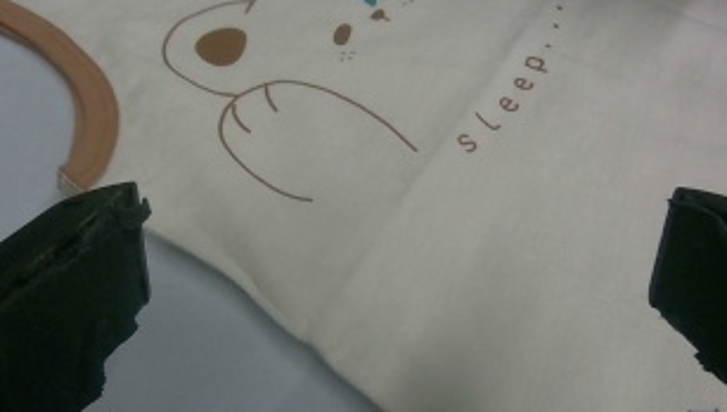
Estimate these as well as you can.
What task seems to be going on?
The gripper seems to be reaching down to handle a piece of cloth lying on a flat surface.

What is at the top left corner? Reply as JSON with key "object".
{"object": "curved tan strap or band"}

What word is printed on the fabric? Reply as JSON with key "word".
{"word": "sleep"}

Does pixel x=223, y=8 or pixel x=562, y=256 sit farther from the camera?
Ranking pixel x=223, y=8 and pixel x=562, y=256 by depth, the farther comes out as pixel x=223, y=8.

Let me know how far beyond pixel x=460, y=353 the spot at pixel x=512, y=171 sits along the viewing direction. Round it.
From the camera, the spot at pixel x=512, y=171 is more distant than pixel x=460, y=353 by 4 cm.

